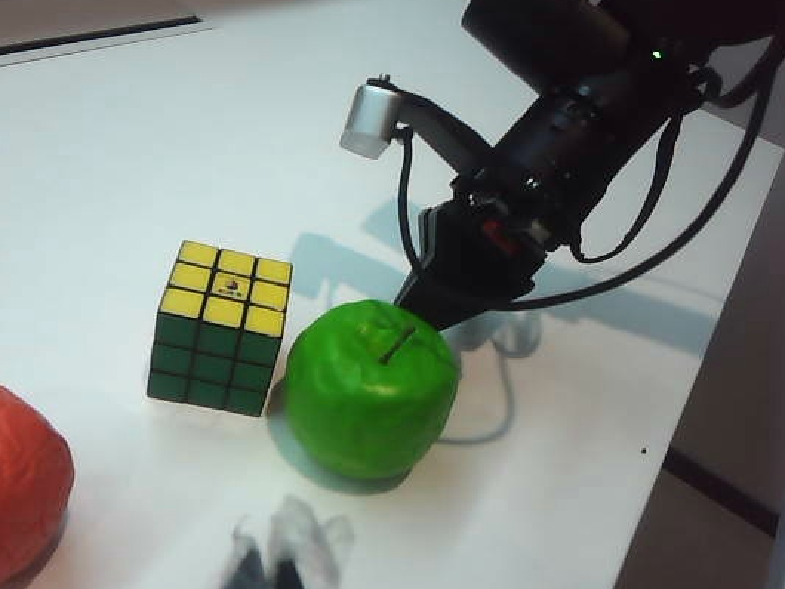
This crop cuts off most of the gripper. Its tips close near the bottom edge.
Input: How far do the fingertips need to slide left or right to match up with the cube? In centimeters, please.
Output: 4.2 cm left
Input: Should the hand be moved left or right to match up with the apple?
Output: Right
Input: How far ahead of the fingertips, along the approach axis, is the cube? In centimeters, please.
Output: 20.0 cm
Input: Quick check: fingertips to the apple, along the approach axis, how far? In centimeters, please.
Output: 17.3 cm
